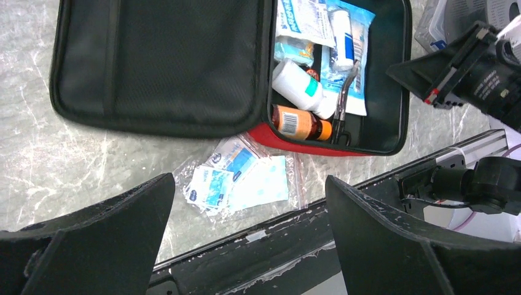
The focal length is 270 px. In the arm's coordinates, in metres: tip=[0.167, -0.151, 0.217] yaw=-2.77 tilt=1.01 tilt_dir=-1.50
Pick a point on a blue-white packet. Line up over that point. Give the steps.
Blue-white packet: at (362, 16)
Going straight down, the gripper lands at: (185, 170)
Offset right in the image ≈ 0.270 m
Offset up in the image ≈ 0.253 m
Image right, in the arm's axes = (cos(yaw), sin(yaw)) = (cos(-2.77), sin(-2.77)) = (-0.932, -0.363)
Image up, in the arm's axes = (-sin(yaw), cos(yaw)) = (0.363, -0.932)
Move = offset right * image right + offset up * image up = 0.270 * (-0.932, -0.363) + 0.253 * (0.363, -0.932) = (-0.160, -0.334) m
New position = tip + move = (0.167, -0.151) + (-0.160, -0.334) = (0.007, -0.485) m
Distance to move = sqrt((-0.160)^2 + (-0.334)^2) = 0.370 m
Lined up before moving (within 0.02 m)? 0.370 >= 0.02, so no
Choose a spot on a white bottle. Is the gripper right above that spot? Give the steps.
White bottle: at (297, 86)
Going straight down, the gripper lands at: (185, 170)
Offset right in the image ≈ 0.132 m
Offset up in the image ≈ 0.113 m
Image right, in the arm's axes = (cos(yaw), sin(yaw)) = (cos(-2.77), sin(-2.77)) = (-0.932, -0.363)
Image up, in the arm's axes = (-sin(yaw), cos(yaw)) = (0.363, -0.932)
Move = offset right * image right + offset up * image up = 0.132 * (-0.932, -0.363) + 0.113 * (0.363, -0.932) = (-0.082, -0.153) m
New position = tip + move = (0.167, -0.151) + (-0.082, -0.153) = (0.085, -0.304) m
Distance to move = sqrt((-0.082)^2 + (-0.153)^2) = 0.174 m
Lined up (within 0.02 m)? 0.174 >= 0.02, so no
